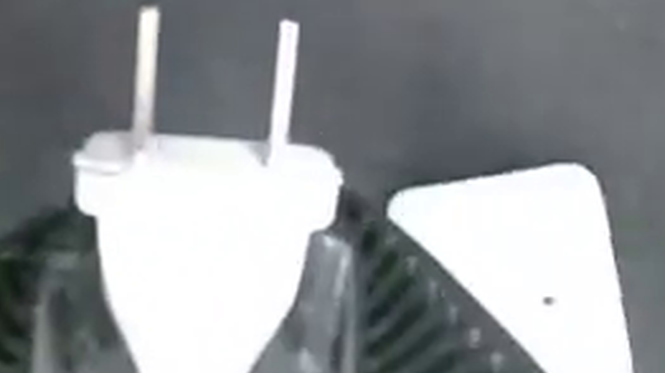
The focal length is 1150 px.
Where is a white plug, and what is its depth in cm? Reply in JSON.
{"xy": [209, 219], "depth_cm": 11.6}
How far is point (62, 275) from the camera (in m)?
0.12
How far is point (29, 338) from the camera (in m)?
0.11
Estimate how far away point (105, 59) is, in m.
0.16
